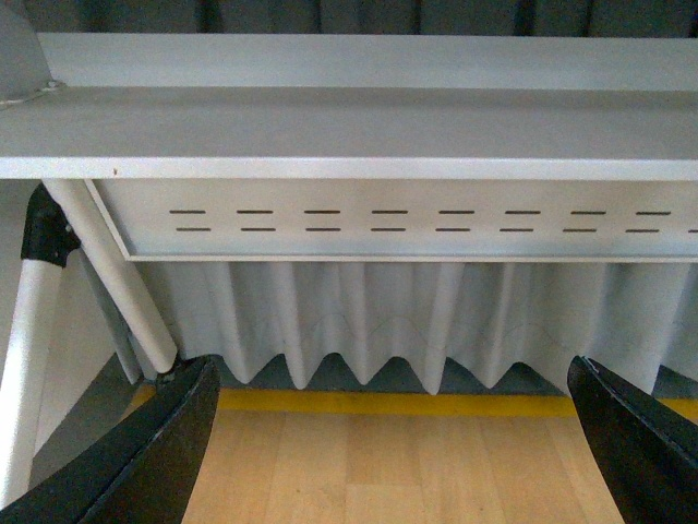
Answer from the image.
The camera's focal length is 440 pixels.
Prompt: Distance from camera to the point at 335,352: does it exceed 40 cm?
A. Yes
B. No
Response: A

Prompt: Depth estimate for the point at 110,492, please.
A. 10.1 cm
B. 16.2 cm
C. 6.2 cm
Response: C

Prompt: is the camera less than 160 cm away from the point at 514,428
A. Yes
B. No
Response: A

Prompt: From the camera's point of view, is the point at 269,215 or the point at 267,141 farther away?
A. the point at 267,141
B. the point at 269,215
Response: B

Prompt: What's the depth of the point at 528,32 in this frame?
A. 97.3 cm
B. 29.1 cm
C. 15.9 cm
D. 53.2 cm
Response: D

Prompt: Given 90 cm, is the point at 286,502 nearer the camera than that?
A. No
B. Yes
Response: B

Prompt: Please give distance of the point at 269,215 from the point at 267,141.
A. 2.8 cm
B. 9.4 cm
C. 5.1 cm
D. 17.4 cm
Response: D

